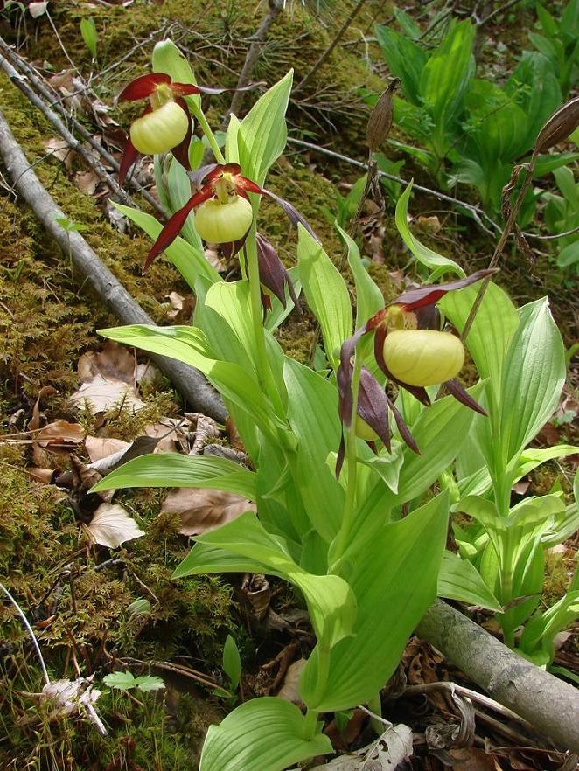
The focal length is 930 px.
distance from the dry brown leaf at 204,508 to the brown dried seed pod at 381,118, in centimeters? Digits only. 21.6
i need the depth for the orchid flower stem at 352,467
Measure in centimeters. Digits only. 35.4
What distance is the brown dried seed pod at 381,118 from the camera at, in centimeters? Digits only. 43.6
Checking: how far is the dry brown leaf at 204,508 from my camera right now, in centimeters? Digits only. 48.7
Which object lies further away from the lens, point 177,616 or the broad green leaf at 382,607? point 177,616
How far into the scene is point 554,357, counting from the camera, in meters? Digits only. 0.456
